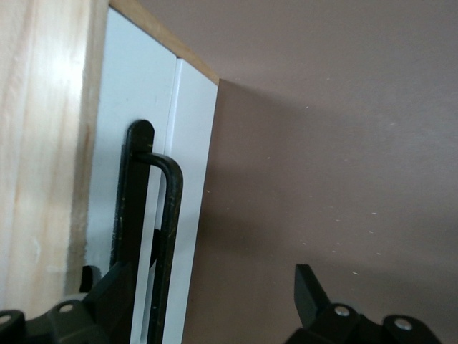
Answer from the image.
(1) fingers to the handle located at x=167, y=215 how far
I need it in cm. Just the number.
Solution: 5.1
